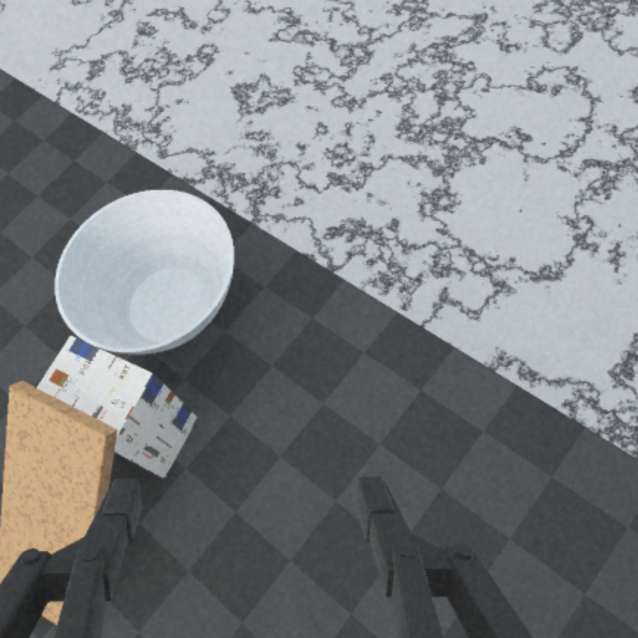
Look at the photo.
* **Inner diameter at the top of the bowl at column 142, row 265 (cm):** 12
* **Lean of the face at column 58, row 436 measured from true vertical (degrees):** 49
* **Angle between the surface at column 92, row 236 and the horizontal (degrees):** 71
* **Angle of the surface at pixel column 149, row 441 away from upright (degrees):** 0
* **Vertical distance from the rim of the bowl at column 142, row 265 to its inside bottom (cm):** 5
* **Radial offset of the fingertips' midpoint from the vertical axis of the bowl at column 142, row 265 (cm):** 20
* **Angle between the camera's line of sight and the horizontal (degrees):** 63
